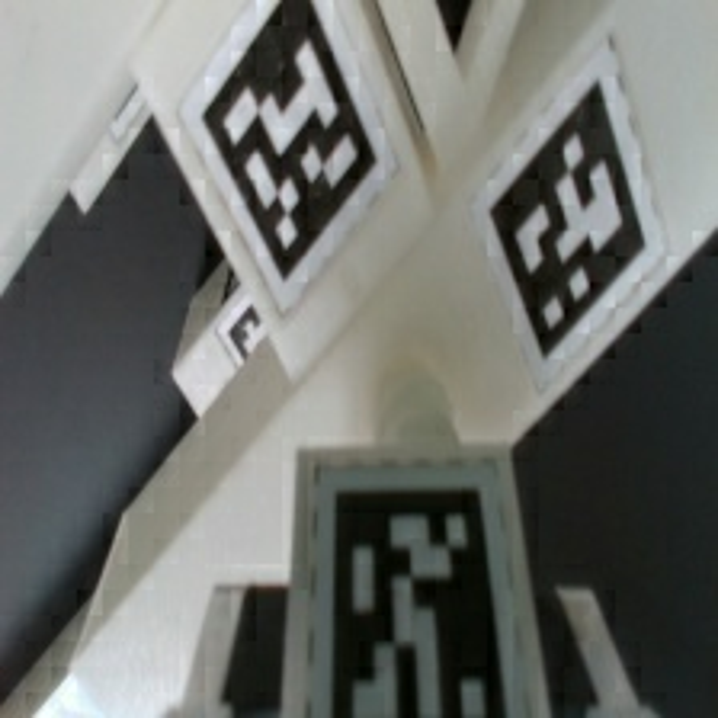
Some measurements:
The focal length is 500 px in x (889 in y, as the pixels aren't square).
Nearer to camera: the point at (254,325), or the point at (383,411)? Answer in JSON. -> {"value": "point at (383,411)"}
Tell me the distance from the viewpoint to the point at (350,78). [inches] Round it. Answer in JSON. -> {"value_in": 3}
Can you tell how far the point at (661,559) is from the camera in inches? Round it. Answer in JSON. -> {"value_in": 9}
Which object, the point at (145,475) or the point at (216,485), has more distance to the camera? Answer in JSON. -> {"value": "point at (145,475)"}
What's the 3D distance the point at (661,559) to the point at (216,485) in inches? Round it. Answer in JSON. -> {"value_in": 9}
How far away from the viewer does the point at (668,219) sit in inches? Round it. Answer in JSON. -> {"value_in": 3}
